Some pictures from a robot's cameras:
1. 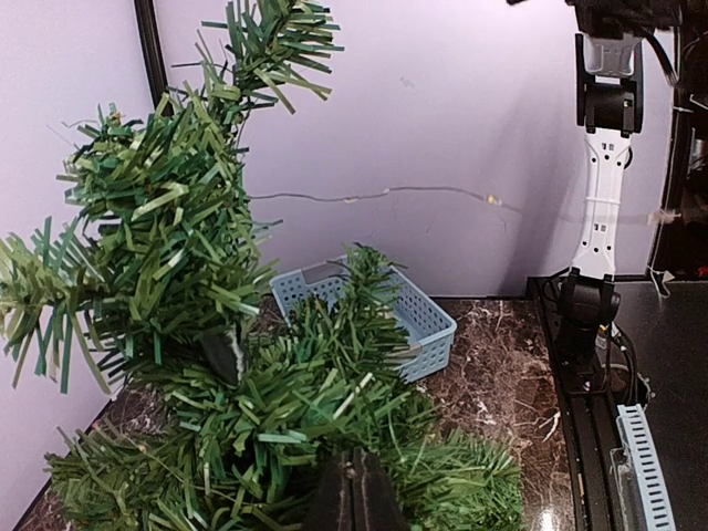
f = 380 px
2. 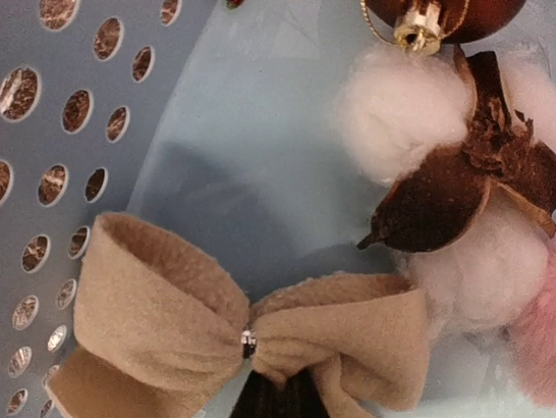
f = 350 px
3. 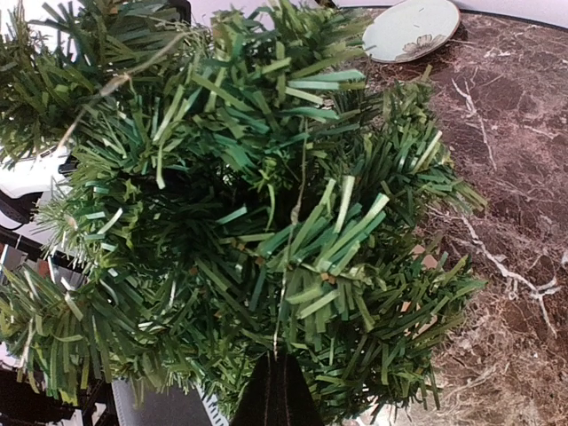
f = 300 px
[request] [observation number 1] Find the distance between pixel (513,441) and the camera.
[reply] approximately 41.0cm
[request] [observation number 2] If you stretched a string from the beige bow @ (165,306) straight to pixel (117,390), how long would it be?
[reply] approximately 3.2cm
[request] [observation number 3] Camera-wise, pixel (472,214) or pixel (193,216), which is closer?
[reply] pixel (193,216)
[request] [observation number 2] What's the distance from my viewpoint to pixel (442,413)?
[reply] approximately 9.8cm
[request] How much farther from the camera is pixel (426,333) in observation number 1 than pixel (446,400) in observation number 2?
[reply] 47.9cm
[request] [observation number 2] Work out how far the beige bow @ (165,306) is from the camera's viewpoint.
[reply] approximately 6.9cm
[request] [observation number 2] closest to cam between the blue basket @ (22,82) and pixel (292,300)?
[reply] the blue basket @ (22,82)
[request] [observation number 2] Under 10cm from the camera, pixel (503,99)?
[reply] yep
